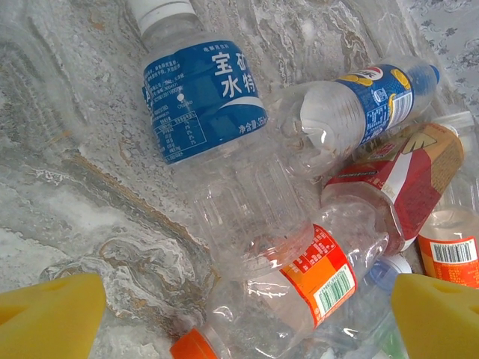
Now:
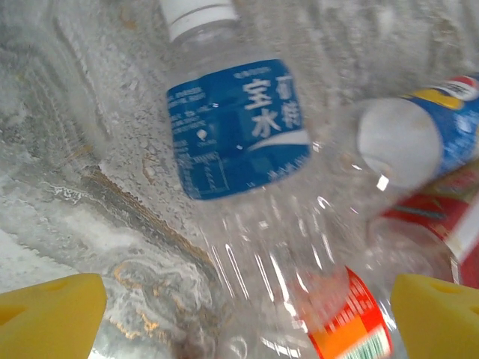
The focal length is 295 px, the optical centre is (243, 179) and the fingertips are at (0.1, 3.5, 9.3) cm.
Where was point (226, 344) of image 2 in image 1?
[214, 309]
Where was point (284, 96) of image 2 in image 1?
[242, 68]
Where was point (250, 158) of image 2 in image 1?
[223, 114]
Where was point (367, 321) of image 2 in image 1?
[333, 260]
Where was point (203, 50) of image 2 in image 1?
[173, 36]
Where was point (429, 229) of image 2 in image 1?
[367, 182]
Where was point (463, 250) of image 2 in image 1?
[395, 193]
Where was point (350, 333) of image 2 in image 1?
[321, 271]
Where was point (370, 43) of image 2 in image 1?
[299, 47]
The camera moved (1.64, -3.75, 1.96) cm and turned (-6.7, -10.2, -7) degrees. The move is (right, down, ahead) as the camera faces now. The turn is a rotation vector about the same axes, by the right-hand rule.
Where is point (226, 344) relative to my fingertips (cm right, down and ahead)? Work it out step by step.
Match in image 1: (214, 309)
Lens distortion: small
With the camera's turn undone = (214, 309) rotated by (6.7, 10.2, 7) degrees = (254, 268)
Shift in y = 268 - 344 = -76 px
Pixels from centre = 268 - 179 = 89 px
Depth = (focal length * move down - pixels from centre * move ahead) / shift = (295 * (-3.75) - 89 * 1.96) / (-76) = (-1106.25 - 174.44) / (-76) = -1280.69 / (-76) = 16.9 cm
Right of the camera = (x - centre x) * depth / focal length = (226 - 243) * 16.9 / 295 = -1.0 cm
Down from the camera = (y - centre y) * depth / focal length = (344 - 179) * 16.9 / 295 = 9.5 cm
Offset = (right, down, depth) - fingertips = (-1.0, 9.5, 16.9) - (0.1, 3.5, 9.3) = (-1.1, 6.0, 7.6) cm
Between the fingers? no
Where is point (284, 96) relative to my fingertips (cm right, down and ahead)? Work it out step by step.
Match in image 1: (242, 68)
Lens distortion: small
With the camera's turn undone = (242, 68) rotated by (6.7, 10.2, 7) degrees = (313, 28)
Shift in y = 28 - 96 = -68 px
Pixels from centre = 28 - 179 = -151 px
Depth = (focal length * move down - pixels from centre * move ahead) / shift = (295 * (-3.75) - (-151) * 1.96) / (-68) = (-1106.25 - (-295.96)) / (-68) = -810.29 / (-68) = 11.9 cm
Right of the camera = (x - centre x) * depth / focal length = (284 - 243) * 11.9 / 295 = 1.7 cm
Down from the camera = (y - centre y) * depth / focal length = (96 - 179) * 11.9 / 295 = -3.3 cm
Offset = (right, down, depth) - fingertips = (1.7, -3.3, 11.9) - (0.1, 3.5, 9.3) = (1.6, -6.8, 2.6) cm
Between the fingers? no
